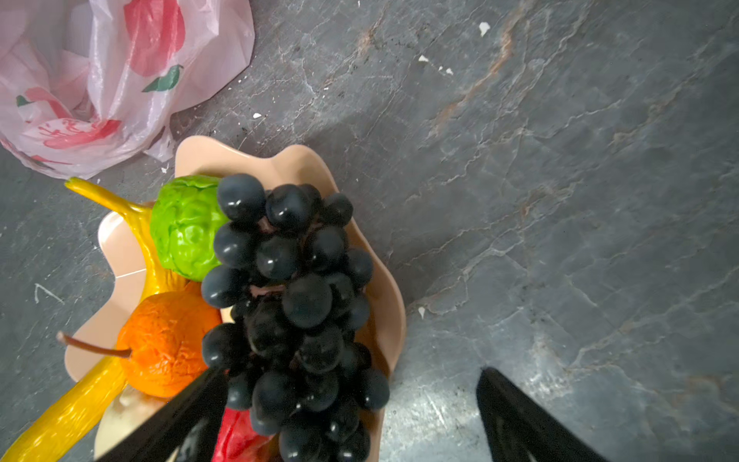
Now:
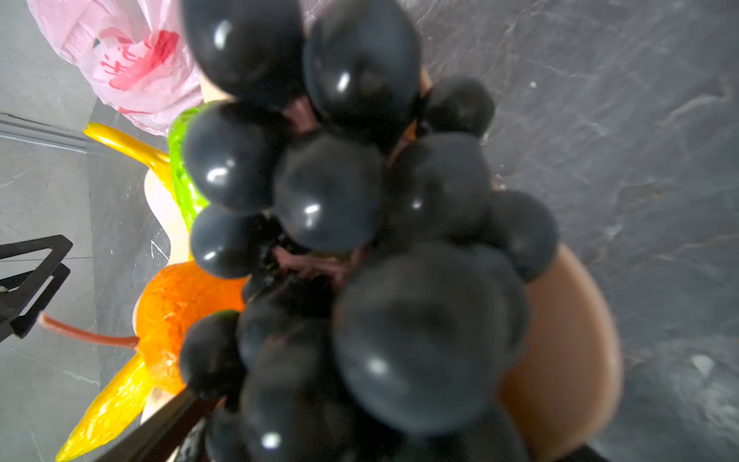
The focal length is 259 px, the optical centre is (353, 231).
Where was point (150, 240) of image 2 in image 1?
[35, 283]
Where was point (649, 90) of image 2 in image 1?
[398, 190]
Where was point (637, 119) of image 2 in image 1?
[395, 202]
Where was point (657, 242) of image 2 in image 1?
[404, 257]
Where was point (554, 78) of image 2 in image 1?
[365, 178]
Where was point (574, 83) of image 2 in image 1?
[373, 182]
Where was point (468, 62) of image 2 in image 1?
[328, 162]
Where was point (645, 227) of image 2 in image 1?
[400, 250]
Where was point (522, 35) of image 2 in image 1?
[352, 155]
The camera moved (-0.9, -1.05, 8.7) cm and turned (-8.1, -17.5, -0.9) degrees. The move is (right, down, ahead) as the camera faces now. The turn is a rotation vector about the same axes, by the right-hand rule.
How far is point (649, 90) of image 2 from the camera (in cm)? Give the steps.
Match in image 1: (398, 190)
Lens distortion: small, but non-square pixels can throw off triangulation
Estimated depth: about 9.1 cm
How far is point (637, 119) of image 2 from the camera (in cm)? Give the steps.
Match in image 1: (395, 202)
Lens distortion: small
Without the rotation = (395, 202) rotated by (8.1, 17.5, 0.9) degrees = (487, 160)
Parallax in x = 487 - 637 = -150 px
Pixels from centre = 487 - 353 = 134 px
Depth = (focal length * move right - pixels from centre * move ahead) / parallax = (259 * (-0.9) - 134 * 8.7) / (-150) = (-233.1 - 1165.8) / (-150) = -1398.9 / (-150) = 9.3 cm
